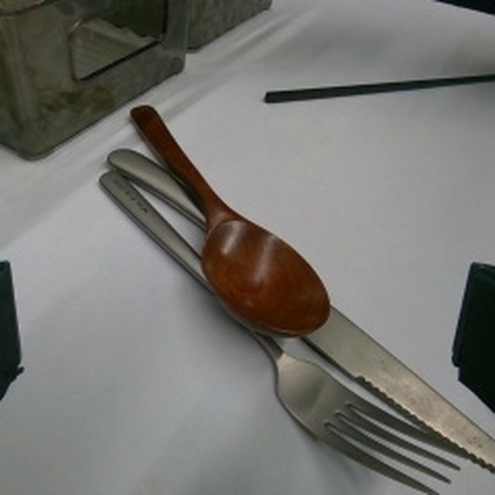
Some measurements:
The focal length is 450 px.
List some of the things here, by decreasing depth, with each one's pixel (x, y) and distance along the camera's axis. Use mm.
brown wooden spoon: [256, 277], 175 mm
silver metal fork: [322, 405], 161 mm

